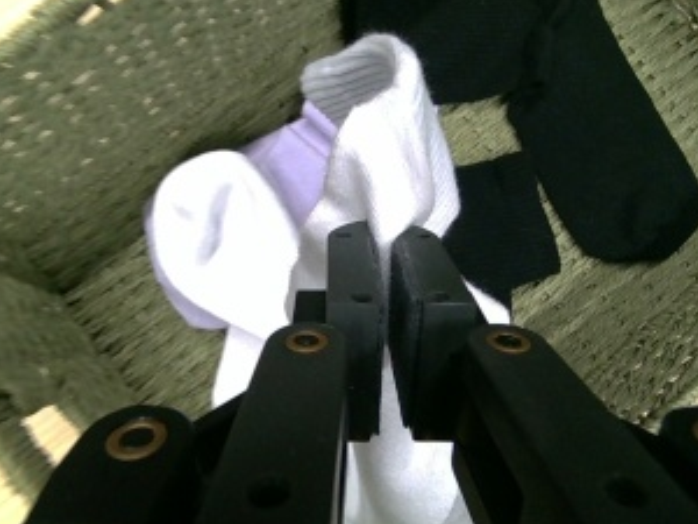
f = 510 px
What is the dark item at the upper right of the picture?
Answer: It looks like a black sock.
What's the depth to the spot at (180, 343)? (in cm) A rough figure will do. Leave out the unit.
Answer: 26
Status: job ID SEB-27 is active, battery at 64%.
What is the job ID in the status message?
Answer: SEB-27
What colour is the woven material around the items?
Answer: Olive green
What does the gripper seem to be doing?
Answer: It seems to be picking up a sock from a woven basket.
